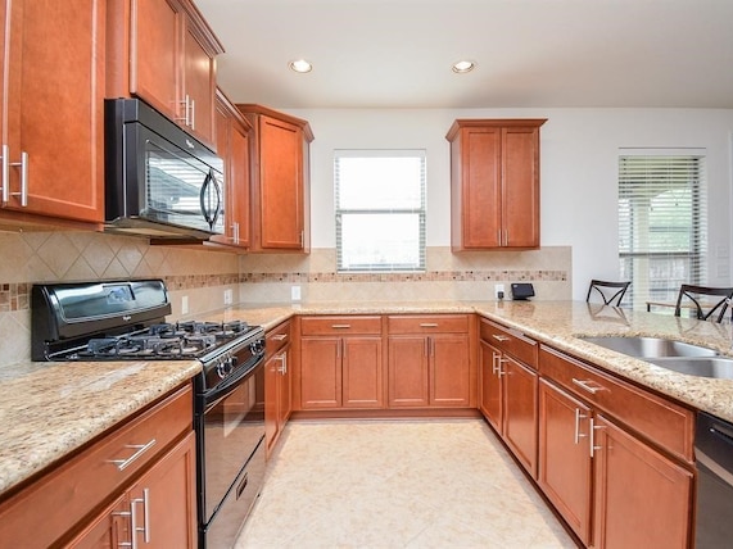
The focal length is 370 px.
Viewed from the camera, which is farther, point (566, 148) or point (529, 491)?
point (566, 148)

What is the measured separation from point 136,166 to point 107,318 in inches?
28.8

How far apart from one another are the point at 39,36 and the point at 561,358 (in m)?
2.13

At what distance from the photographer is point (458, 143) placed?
128 inches

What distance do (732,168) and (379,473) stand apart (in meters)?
4.34

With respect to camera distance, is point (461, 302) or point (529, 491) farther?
point (461, 302)

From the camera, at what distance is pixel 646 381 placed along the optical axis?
108 cm

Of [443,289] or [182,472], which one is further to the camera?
[443,289]

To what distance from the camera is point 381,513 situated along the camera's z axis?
74.1 inches

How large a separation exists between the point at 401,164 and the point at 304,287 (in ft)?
4.89

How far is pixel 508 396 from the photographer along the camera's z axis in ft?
7.57

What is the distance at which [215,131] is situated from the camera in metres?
2.07

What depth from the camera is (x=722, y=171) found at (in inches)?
140

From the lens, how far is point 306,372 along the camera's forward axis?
9.66 feet

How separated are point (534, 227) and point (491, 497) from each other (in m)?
2.17

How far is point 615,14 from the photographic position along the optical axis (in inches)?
88.0

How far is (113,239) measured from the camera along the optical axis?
1.89 meters

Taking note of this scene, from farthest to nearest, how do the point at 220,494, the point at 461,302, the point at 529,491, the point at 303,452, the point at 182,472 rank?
the point at 461,302 → the point at 303,452 → the point at 529,491 → the point at 220,494 → the point at 182,472

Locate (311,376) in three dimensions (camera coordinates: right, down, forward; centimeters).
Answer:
(-43, 80, 294)

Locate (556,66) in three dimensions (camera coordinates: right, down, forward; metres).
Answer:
(1.44, -1.58, 2.80)

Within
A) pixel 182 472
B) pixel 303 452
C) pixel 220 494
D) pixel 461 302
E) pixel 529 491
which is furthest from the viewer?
pixel 461 302

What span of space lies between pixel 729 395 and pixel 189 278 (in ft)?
9.00

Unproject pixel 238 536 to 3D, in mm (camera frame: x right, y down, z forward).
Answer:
(-585, 1203, 1735)
